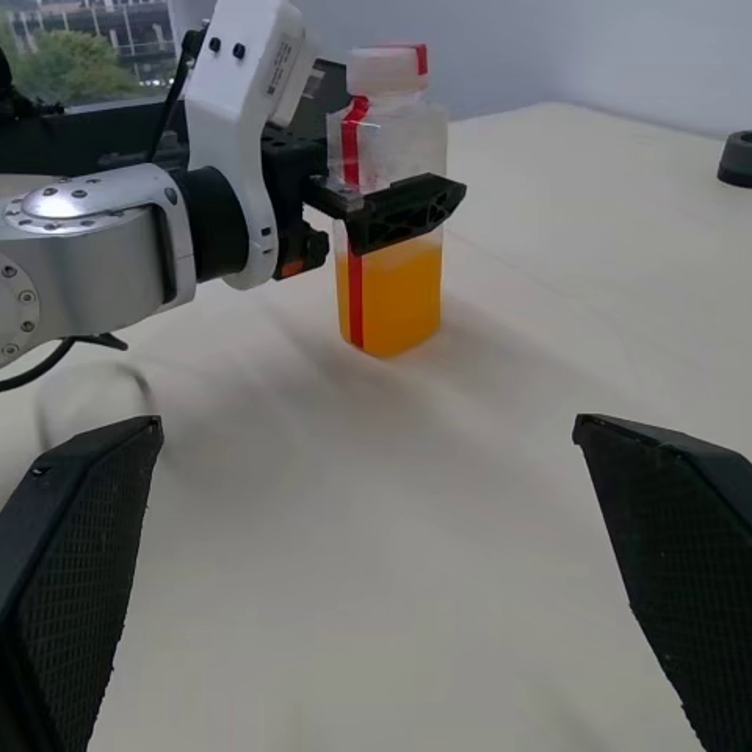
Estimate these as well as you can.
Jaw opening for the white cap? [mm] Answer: Approx. 21 mm
